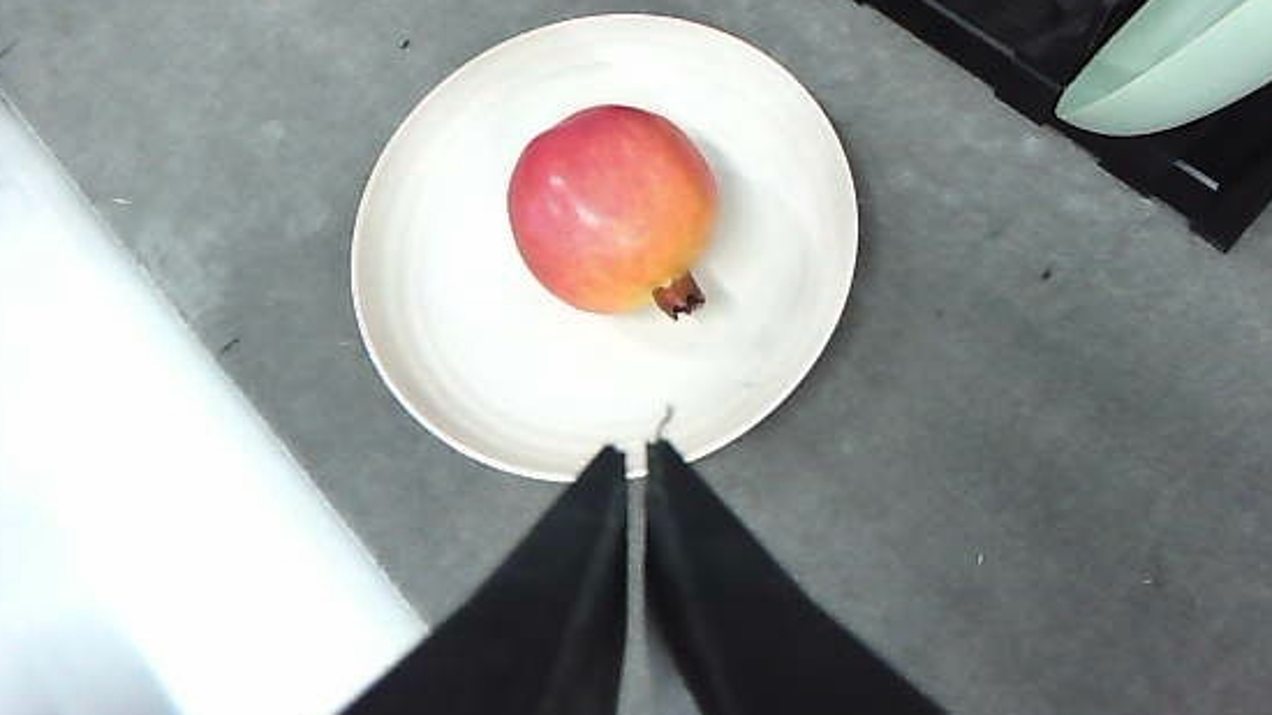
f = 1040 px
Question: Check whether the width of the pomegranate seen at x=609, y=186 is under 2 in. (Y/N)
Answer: N.

